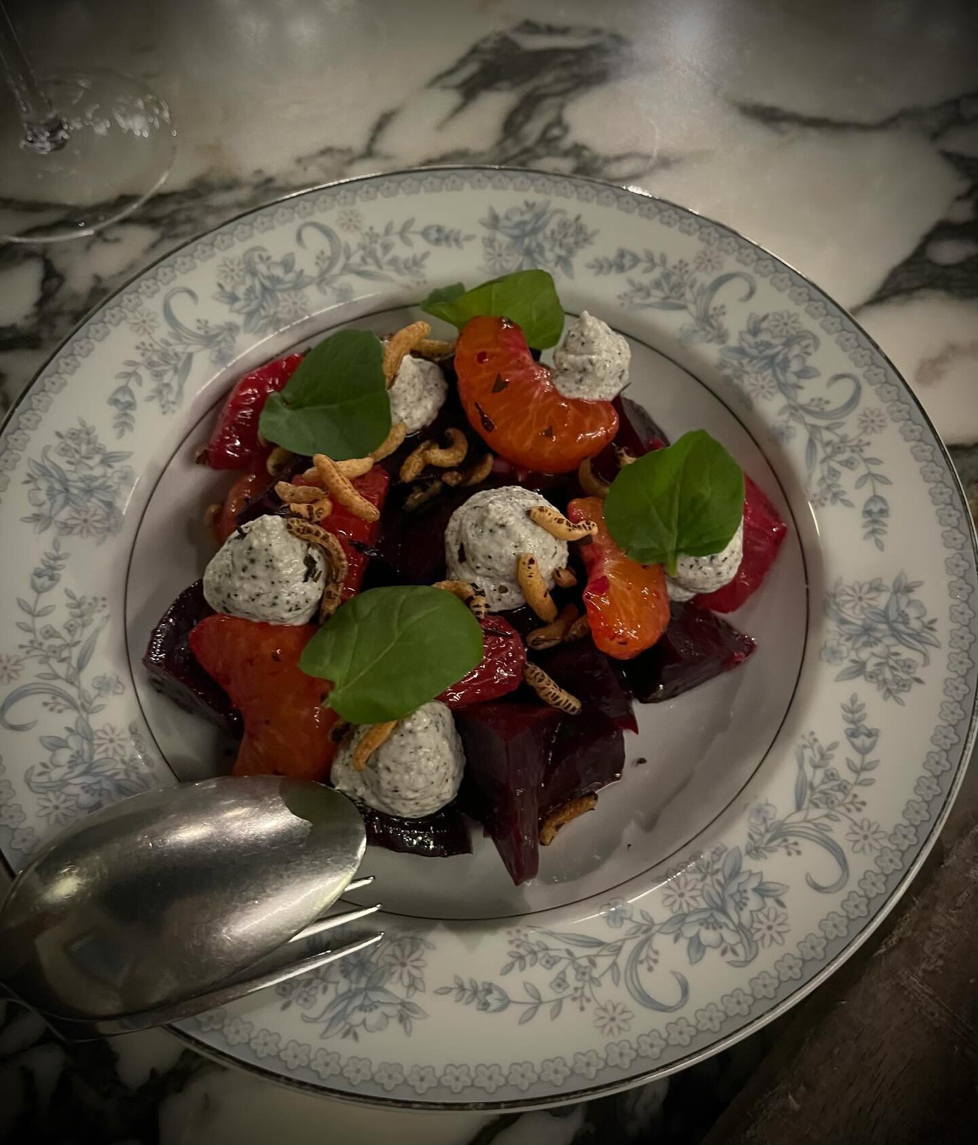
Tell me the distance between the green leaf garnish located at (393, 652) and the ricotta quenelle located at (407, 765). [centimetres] ~2.8 centimeters
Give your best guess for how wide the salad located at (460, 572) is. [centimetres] ~15.6 centimeters
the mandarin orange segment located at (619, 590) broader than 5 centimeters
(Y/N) N
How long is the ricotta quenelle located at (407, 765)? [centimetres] ~3.2 centimeters
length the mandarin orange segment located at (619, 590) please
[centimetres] ~4.3 centimeters
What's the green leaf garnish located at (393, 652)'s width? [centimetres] ~3.0 centimeters
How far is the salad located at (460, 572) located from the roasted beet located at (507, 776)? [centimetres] ~5.7 centimeters
